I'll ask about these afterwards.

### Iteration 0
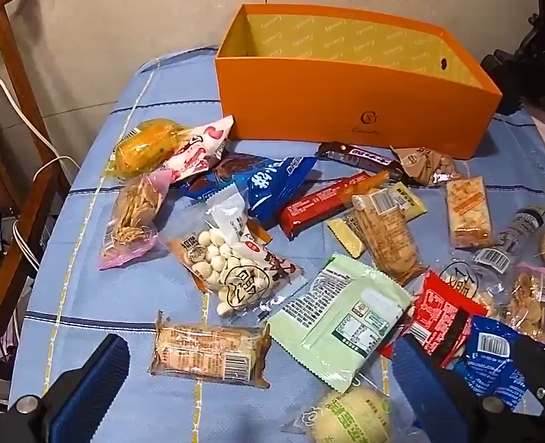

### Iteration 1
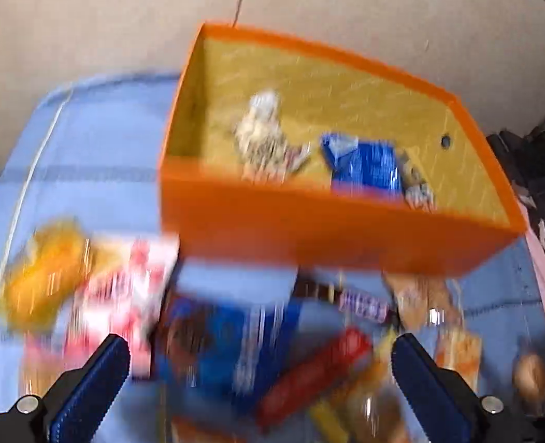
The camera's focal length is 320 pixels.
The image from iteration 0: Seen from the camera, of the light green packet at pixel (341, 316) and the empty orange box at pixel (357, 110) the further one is the empty orange box.
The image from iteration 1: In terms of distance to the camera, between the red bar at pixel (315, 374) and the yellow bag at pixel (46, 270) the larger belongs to the red bar.
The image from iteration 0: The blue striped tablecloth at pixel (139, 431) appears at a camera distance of 20.4 cm.
